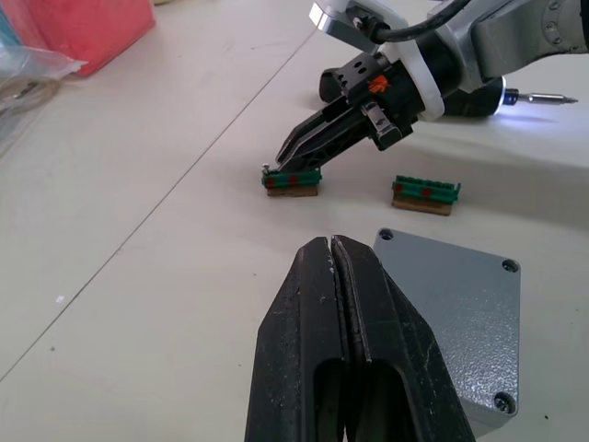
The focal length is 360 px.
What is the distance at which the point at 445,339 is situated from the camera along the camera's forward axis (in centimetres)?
15.2

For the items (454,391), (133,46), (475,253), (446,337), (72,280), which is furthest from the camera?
(133,46)

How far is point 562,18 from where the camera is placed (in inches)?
7.83

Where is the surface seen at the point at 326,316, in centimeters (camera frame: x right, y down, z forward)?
(0.5, 1.7, 6.4)

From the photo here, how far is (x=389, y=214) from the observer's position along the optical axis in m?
0.277

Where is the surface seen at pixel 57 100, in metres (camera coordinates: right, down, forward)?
(-0.281, -0.140, 0.421)

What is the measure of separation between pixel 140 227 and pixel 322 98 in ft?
0.721

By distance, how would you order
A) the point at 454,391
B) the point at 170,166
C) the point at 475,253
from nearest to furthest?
the point at 454,391 < the point at 475,253 < the point at 170,166

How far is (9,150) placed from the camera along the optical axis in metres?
0.364

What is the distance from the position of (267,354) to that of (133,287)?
8.48 inches

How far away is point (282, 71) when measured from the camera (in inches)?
16.91

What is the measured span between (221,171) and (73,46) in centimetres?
26.5

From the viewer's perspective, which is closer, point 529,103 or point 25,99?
point 529,103

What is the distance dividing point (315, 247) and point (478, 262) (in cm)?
12.9

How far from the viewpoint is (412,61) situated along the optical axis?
0.720 feet

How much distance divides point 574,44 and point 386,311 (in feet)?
0.752

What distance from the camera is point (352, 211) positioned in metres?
0.280

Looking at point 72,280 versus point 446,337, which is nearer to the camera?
point 446,337

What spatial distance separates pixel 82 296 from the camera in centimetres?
24.5

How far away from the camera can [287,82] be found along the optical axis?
0.413 metres

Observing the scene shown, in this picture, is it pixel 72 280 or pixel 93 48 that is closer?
pixel 72 280

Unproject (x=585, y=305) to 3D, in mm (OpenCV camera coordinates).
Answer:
(181, 54, 222)

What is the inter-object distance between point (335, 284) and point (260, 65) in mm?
422
